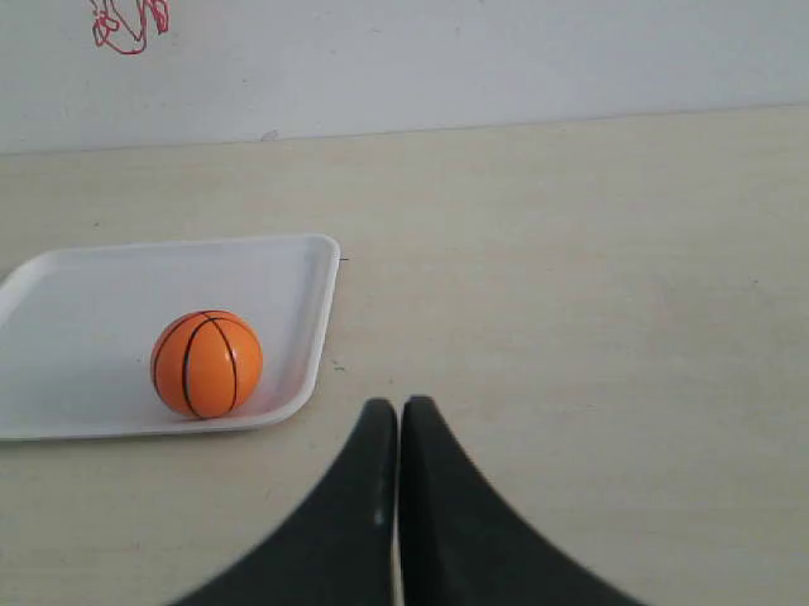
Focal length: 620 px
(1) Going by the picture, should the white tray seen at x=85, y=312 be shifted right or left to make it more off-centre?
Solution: left
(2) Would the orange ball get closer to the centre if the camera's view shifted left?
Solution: yes
